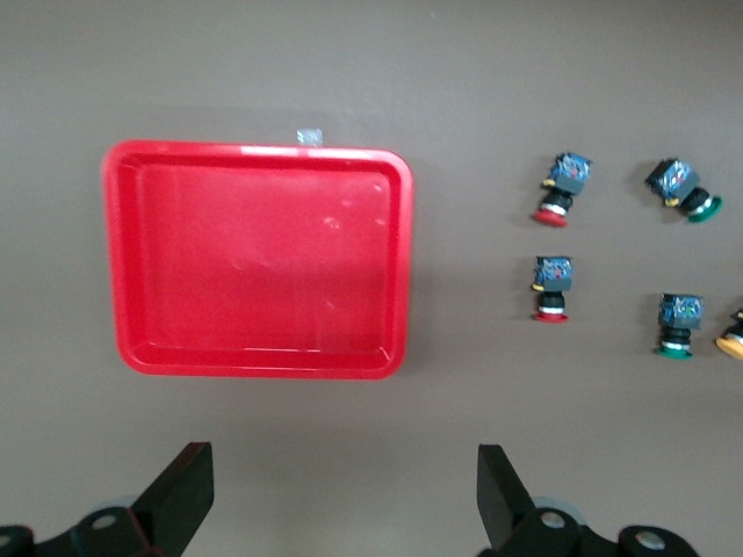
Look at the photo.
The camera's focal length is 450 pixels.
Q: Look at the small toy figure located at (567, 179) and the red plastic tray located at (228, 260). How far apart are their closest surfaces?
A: about 139 mm
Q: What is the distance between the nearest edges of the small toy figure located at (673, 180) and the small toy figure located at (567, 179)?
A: about 76 mm
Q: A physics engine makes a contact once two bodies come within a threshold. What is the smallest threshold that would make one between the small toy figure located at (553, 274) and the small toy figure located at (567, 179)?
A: about 36 mm
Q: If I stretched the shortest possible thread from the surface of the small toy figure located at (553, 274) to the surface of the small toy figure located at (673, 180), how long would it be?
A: about 125 mm
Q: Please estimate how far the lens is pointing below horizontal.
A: about 79°
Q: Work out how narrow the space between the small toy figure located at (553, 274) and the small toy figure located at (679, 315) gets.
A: about 123 mm
